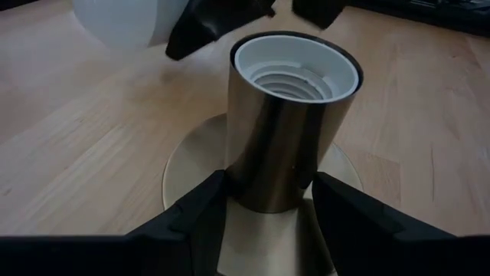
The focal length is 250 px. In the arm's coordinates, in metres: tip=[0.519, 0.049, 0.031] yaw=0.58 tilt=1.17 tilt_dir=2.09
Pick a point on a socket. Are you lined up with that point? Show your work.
Socket: pixel (291, 138)
Where the gripper would land, going straight down: (264, 201)
Offset right in the picture ≈ 0.000 m
Offset up in the picture ≈ -0.009 m, after correcting for the viewing angle (in raw pixels, the point is above the landing spot)
Picture right, in the arm's axes = (cos(yaw), sin(yaw)) = (cos(0.58), sin(0.58)) = (0.836, 0.548)
Picture up, in the arm's axes = (-sin(yaw), cos(yaw)) = (-0.548, 0.836)
Move = offset right × picture right + offset up × picture up = 0.000 × (0.836, 0.548) + (-0.009) × (-0.548, 0.836) = (0.005, -0.008) m
New position = tip + move = (0.519, 0.049) + (0.005, -0.008) = (0.524, 0.041) m
Distance to move = √(0.005² + (-0.008)²) = 0.009 m
Lined up (within 0.02 m)? 0.009 < 0.02, so yes
